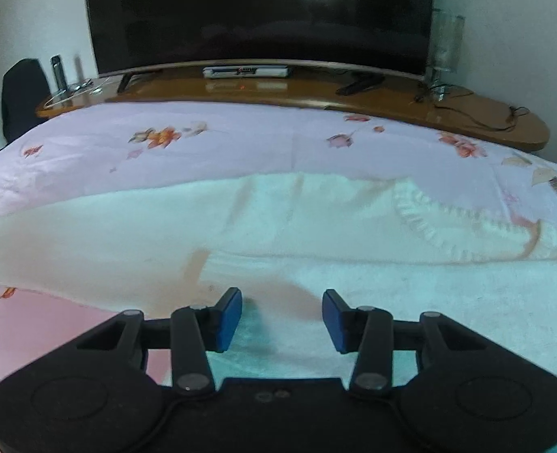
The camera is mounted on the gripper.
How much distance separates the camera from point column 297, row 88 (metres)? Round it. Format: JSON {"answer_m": 0.76}
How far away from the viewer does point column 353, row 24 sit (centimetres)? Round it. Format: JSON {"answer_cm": 64}
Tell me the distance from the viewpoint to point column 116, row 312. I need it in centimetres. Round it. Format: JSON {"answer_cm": 17}
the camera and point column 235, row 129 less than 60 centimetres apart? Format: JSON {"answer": true}
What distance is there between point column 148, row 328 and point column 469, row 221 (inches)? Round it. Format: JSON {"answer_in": 10}
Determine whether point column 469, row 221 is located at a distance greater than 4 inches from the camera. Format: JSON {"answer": true}
